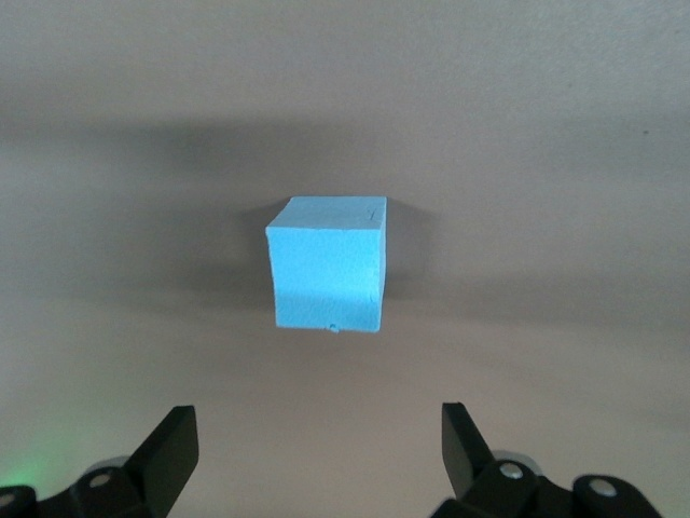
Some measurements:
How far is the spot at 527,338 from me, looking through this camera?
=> Looks like 28.7 cm.
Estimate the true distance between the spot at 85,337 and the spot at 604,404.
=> Roughly 41.4 cm.
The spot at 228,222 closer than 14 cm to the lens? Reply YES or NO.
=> NO
